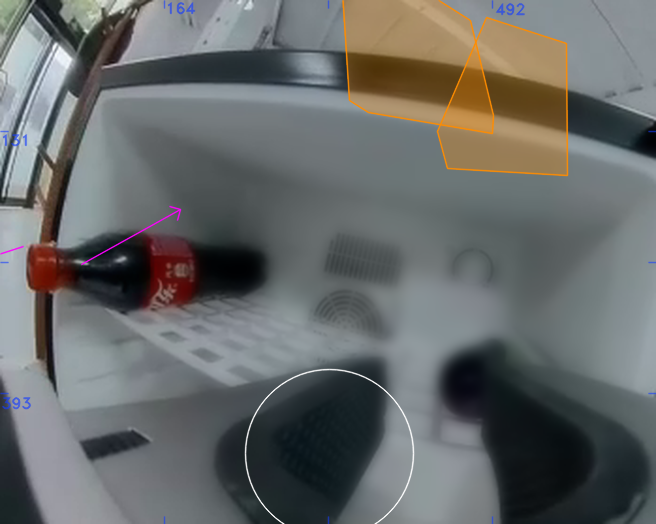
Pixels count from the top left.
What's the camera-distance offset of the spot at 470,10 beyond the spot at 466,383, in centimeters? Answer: 98.7 centimeters
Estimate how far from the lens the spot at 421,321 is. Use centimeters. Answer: 29.7 centimeters
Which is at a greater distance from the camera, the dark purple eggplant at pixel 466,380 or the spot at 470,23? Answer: the spot at 470,23
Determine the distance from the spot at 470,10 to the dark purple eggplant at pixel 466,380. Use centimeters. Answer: 195.9 centimeters
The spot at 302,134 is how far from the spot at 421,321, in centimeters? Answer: 22.8 centimeters
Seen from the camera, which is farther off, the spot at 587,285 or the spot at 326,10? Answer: the spot at 326,10
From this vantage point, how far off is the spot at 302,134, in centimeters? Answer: 15.7 centimeters
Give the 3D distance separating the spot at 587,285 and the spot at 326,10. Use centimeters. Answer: 104.6 centimeters
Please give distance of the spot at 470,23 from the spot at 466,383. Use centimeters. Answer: 192.3 centimeters
